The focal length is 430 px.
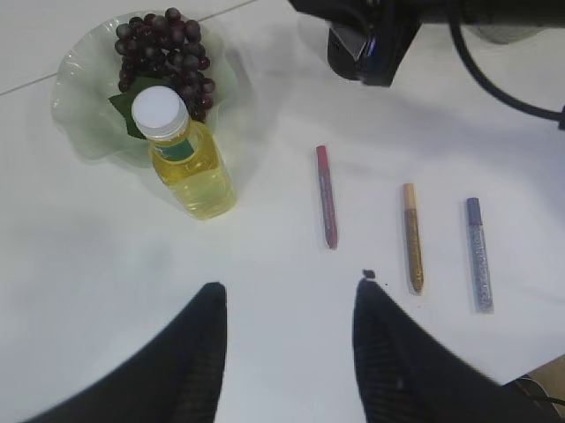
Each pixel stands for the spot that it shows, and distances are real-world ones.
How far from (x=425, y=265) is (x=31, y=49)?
603mm

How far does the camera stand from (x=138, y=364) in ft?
0.259

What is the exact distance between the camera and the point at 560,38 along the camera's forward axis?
0.585 m

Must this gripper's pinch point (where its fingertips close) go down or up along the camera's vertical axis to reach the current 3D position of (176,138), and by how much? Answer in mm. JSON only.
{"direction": "up", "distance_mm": 79}

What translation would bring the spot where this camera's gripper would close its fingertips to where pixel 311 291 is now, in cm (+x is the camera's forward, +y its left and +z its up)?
(36.6, -2.9, -7.4)

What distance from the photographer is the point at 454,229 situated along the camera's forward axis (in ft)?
1.651

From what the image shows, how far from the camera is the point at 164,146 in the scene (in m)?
0.360

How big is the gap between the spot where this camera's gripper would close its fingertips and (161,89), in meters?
0.270

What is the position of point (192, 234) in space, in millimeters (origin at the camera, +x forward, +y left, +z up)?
(515, 108, -45)

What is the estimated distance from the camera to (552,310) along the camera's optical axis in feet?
1.538

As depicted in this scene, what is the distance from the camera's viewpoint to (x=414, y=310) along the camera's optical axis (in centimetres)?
47.5

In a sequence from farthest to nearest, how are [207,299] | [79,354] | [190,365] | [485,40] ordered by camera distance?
[485,40], [79,354], [207,299], [190,365]

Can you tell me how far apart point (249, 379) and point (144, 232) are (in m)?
0.207

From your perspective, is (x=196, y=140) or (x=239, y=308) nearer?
(x=196, y=140)

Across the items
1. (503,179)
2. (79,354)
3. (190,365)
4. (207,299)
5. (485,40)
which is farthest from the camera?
(485,40)

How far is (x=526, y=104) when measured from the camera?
55.2cm

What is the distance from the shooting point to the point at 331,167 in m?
0.536

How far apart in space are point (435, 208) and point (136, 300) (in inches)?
14.20

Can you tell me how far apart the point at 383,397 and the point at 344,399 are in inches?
15.64

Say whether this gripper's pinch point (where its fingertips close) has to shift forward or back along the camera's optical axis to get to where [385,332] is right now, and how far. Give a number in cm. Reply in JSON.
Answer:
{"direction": "back", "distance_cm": 3.1}

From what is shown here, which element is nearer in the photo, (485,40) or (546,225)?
(546,225)

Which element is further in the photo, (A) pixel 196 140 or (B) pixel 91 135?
(B) pixel 91 135

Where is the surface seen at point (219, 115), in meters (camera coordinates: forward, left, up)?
(0.569, 0.083, 0.106)

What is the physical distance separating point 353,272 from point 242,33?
0.365m

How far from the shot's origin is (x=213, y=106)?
1.747ft

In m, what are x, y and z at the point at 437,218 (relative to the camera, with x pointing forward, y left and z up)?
(0.508, -0.180, -0.026)
